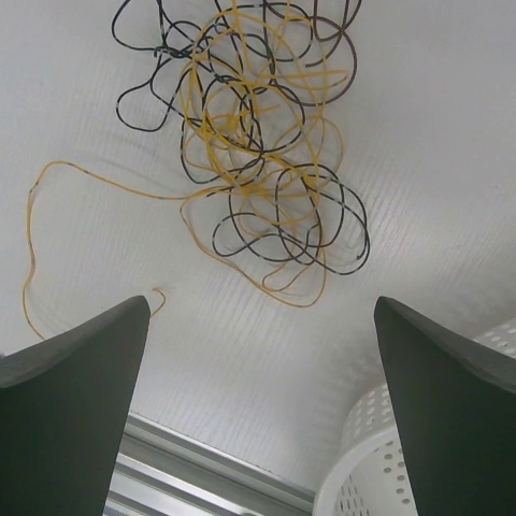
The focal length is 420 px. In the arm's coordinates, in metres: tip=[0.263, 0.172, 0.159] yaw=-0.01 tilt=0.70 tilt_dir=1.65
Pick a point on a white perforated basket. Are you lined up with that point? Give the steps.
White perforated basket: at (366, 483)
Going straight down, the gripper lands at: (278, 242)
Error right in the image ~ 0.069 m
Error up in the image ~ -0.185 m
Image right, in the arm's axes = (cos(yaw), sin(yaw)) = (cos(-0.01), sin(-0.01)) = (1.000, -0.010)
Image up, in the arm's axes = (-sin(yaw), cos(yaw)) = (0.010, 1.000)
Move = error right * image right + error up * image up = 0.069 * (1.000, -0.010) + (-0.185) * (0.010, 1.000) = (0.067, -0.186) m
Target = tip + move = (0.263, 0.172) + (0.067, -0.186) = (0.330, -0.014) m
Length of the move = sqrt(0.067**2 + (-0.186)**2) = 0.198 m
Lined up (within 0.02 m)? 0.198 >= 0.02, so no
